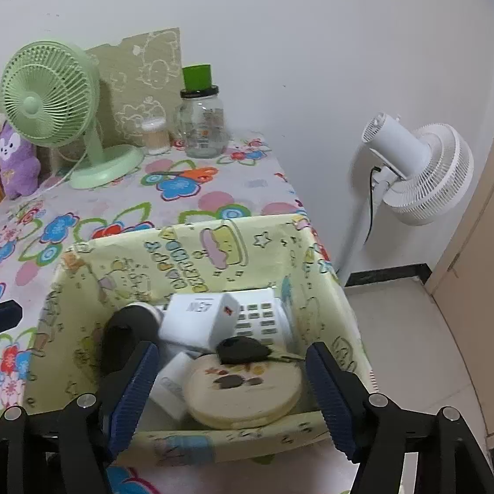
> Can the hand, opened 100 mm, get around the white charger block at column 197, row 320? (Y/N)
Y.
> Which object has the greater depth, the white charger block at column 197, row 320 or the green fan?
green fan
